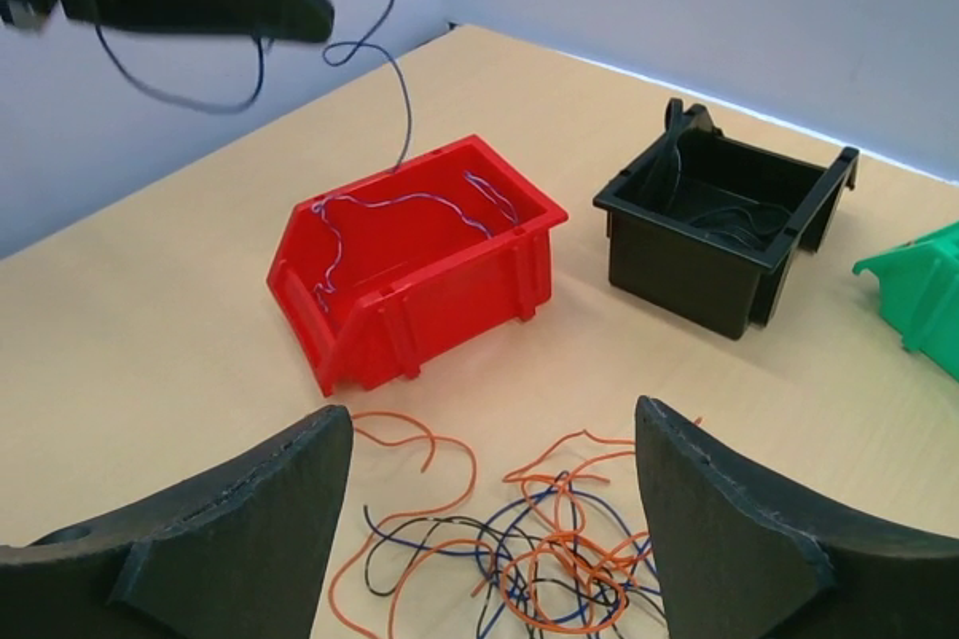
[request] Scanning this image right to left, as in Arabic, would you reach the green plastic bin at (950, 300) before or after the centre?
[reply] before
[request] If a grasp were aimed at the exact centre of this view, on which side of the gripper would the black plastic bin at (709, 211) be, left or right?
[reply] right
